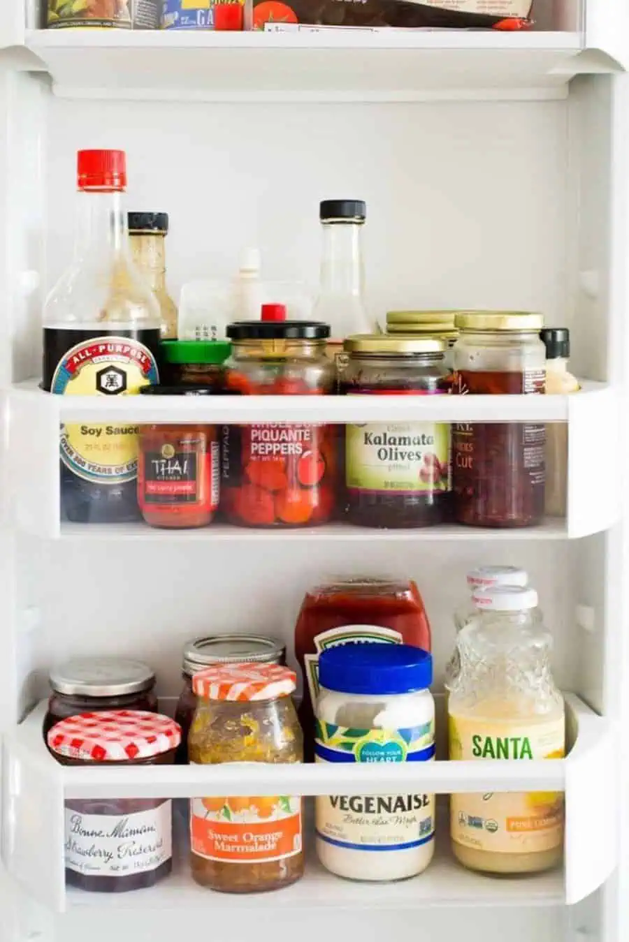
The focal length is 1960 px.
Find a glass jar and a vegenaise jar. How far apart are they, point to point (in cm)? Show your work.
Glass jar: at (504, 730), depth ≈ 117.2 cm
Vegenaise jar: at (375, 732), depth ≈ 116.3 cm
Offset in the image plane ≈ 7.7 cm
Depth offset = 117.2 − 116.3 = 0.9 cm
Distance = √(offset in the image plane² + depth offset²) = √(7.7² + 0.9²) = 7.8 cm
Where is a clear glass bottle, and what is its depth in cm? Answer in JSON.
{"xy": [99, 346], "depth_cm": 115.5}
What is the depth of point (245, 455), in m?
1.175
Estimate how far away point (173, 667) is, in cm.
129.6
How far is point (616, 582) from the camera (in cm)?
122.7
